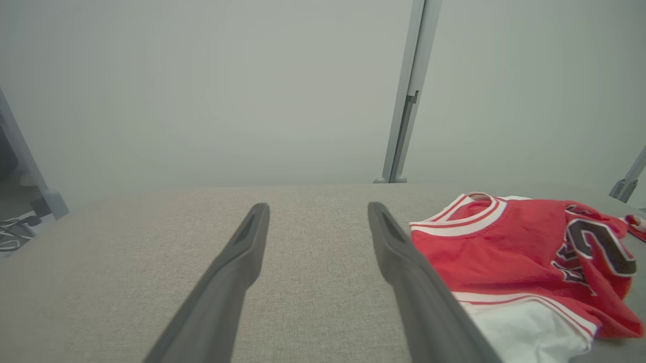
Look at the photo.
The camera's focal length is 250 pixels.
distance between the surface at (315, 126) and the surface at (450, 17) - 43.3 cm
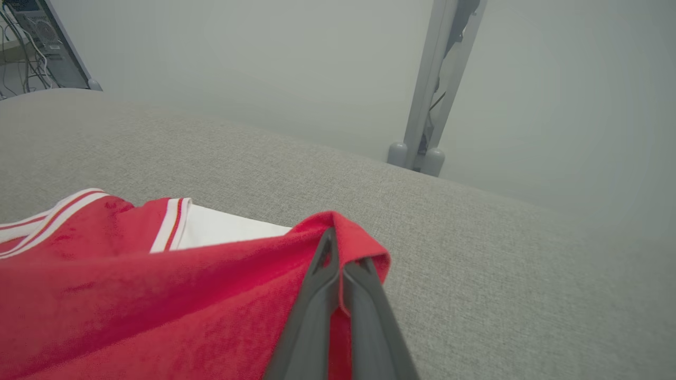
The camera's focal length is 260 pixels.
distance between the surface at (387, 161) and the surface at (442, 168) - 11.8 cm
